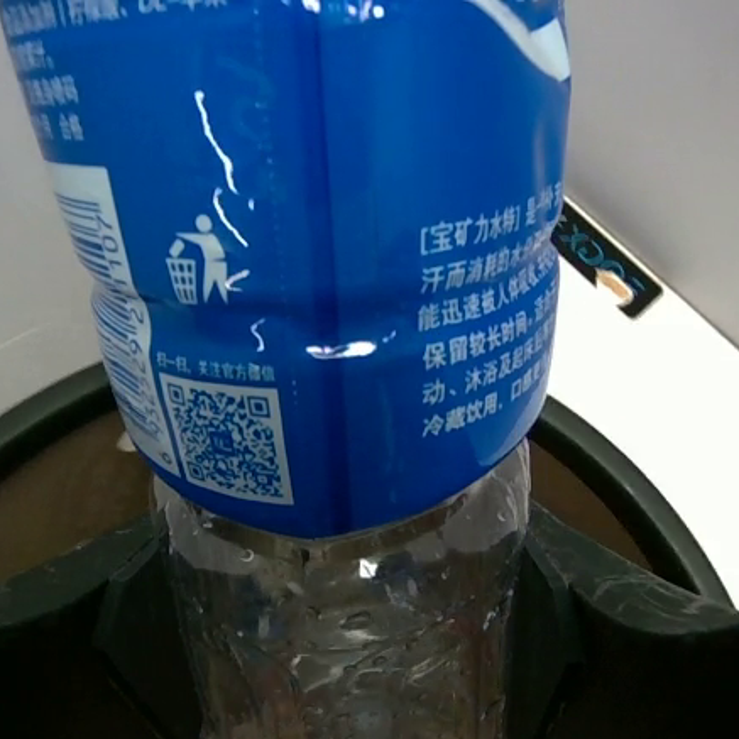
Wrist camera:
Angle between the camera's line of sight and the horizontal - 69°
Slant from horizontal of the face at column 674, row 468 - 0°
